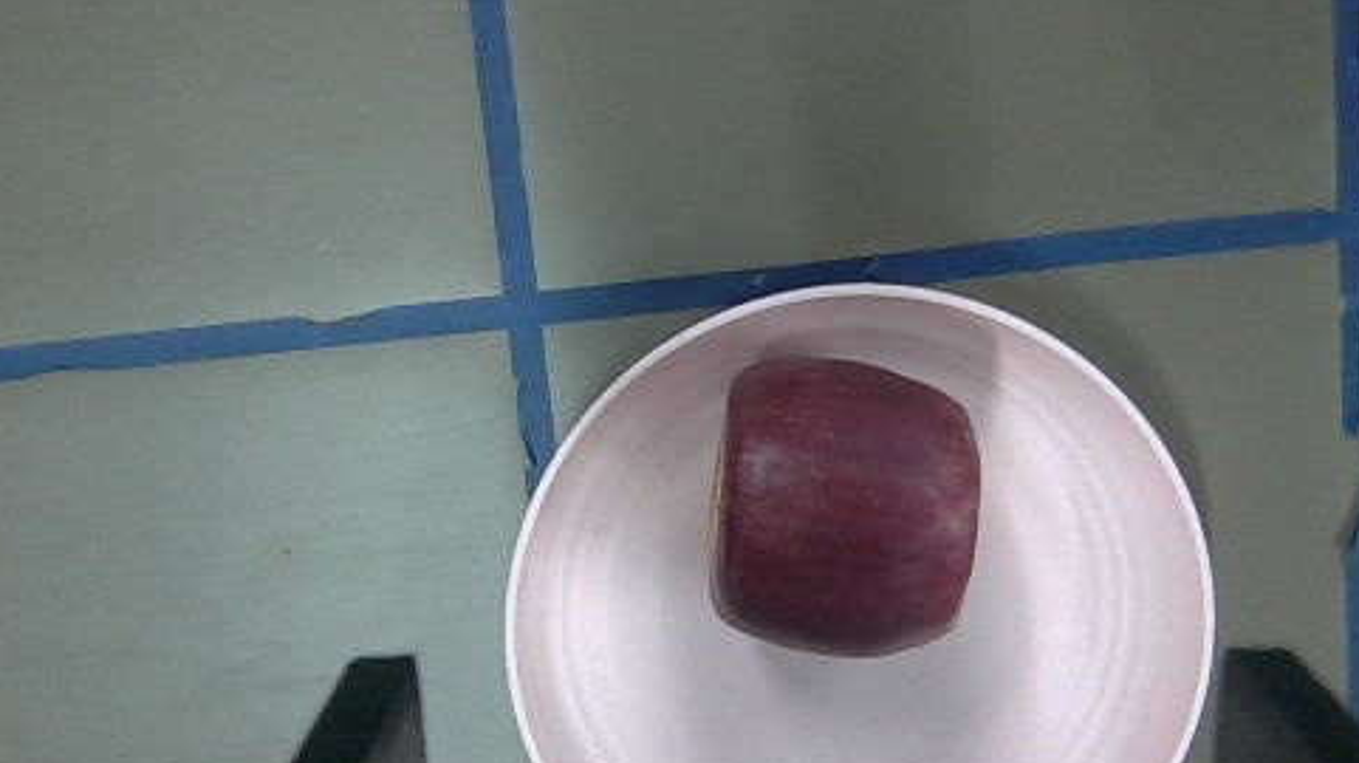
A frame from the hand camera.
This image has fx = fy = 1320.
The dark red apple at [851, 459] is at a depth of 0.314 m.
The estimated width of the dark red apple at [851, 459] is 0.063 m.
